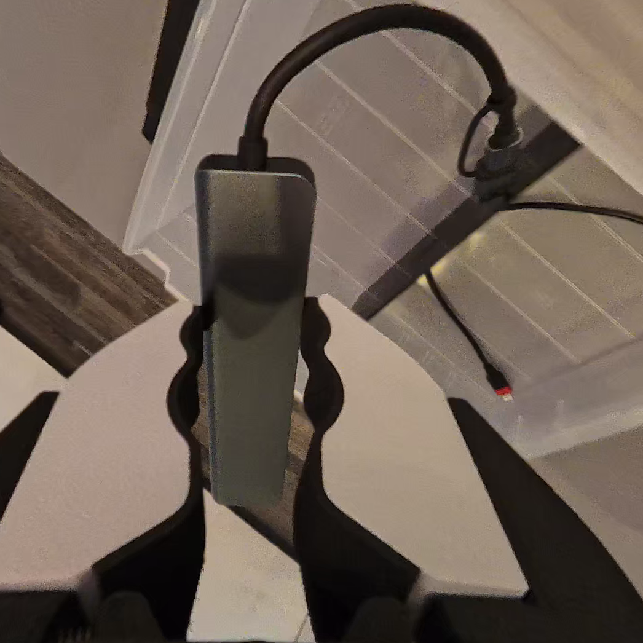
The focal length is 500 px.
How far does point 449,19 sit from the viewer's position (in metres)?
0.131

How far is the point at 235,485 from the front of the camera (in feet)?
0.550

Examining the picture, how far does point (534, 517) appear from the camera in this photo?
7.5 centimetres

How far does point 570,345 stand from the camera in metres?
0.338

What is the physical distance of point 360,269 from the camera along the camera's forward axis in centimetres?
36.8

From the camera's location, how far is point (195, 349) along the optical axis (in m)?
0.117

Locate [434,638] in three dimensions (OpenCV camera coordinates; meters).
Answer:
(0.013, 0.040, 0.063)

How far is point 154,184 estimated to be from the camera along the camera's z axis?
263 millimetres

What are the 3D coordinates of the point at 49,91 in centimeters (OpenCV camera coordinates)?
(-22.5, -18.8, 38.5)

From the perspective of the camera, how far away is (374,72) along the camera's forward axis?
28.1 centimetres

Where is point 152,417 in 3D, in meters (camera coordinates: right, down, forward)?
(-0.031, 0.017, 0.084)

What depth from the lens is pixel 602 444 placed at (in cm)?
37.9
